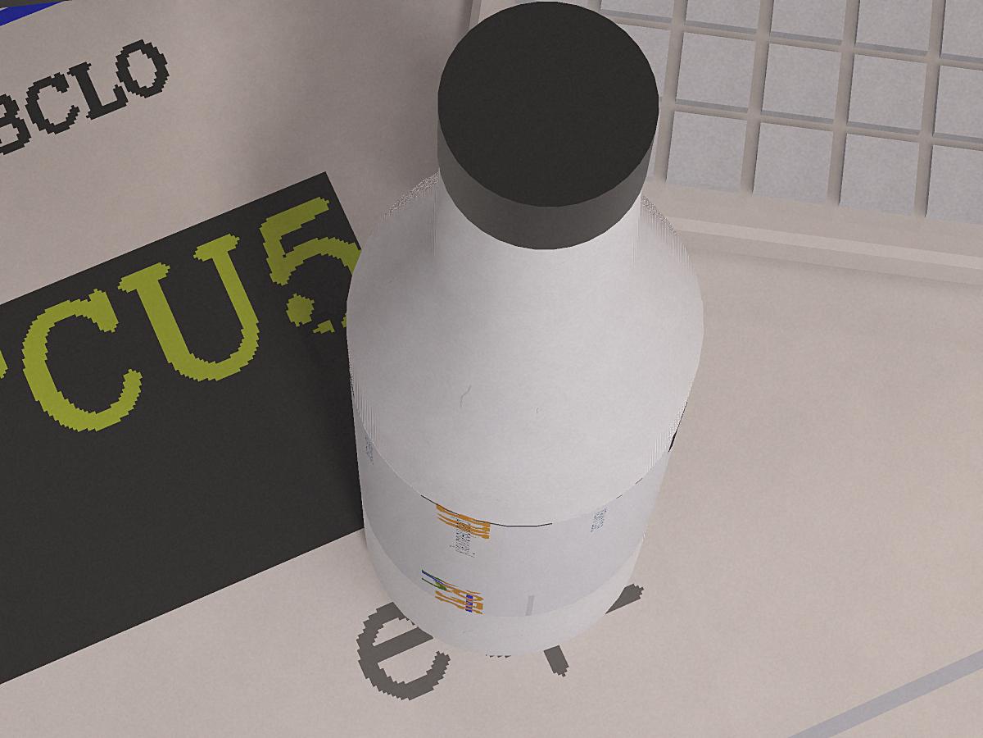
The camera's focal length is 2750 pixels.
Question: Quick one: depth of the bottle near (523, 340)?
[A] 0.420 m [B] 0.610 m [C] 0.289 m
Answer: [A]

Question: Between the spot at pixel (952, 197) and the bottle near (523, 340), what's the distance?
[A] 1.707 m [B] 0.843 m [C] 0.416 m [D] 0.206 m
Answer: [D]

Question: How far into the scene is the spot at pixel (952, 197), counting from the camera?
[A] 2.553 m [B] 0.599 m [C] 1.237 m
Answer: [B]

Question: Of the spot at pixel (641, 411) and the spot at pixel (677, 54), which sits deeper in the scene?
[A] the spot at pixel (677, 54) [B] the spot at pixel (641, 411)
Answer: [A]

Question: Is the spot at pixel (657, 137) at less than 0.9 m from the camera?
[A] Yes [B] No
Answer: [A]

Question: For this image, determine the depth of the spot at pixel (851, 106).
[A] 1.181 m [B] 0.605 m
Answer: [B]

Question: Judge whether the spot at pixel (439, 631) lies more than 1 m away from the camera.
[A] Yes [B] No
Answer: [B]

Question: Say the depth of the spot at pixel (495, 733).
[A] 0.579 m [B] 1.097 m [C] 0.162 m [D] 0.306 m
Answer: [A]

